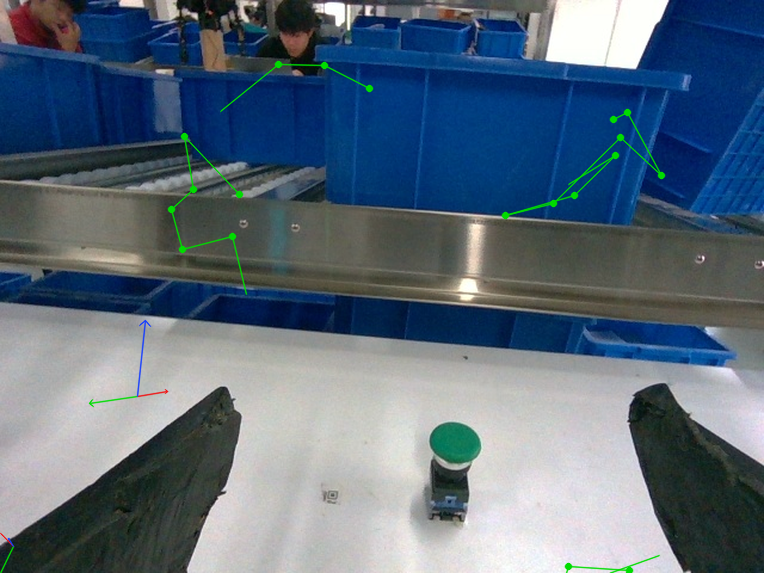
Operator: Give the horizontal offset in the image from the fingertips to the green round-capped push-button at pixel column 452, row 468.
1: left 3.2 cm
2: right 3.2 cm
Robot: 2
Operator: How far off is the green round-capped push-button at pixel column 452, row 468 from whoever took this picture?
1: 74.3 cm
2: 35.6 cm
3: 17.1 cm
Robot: 2
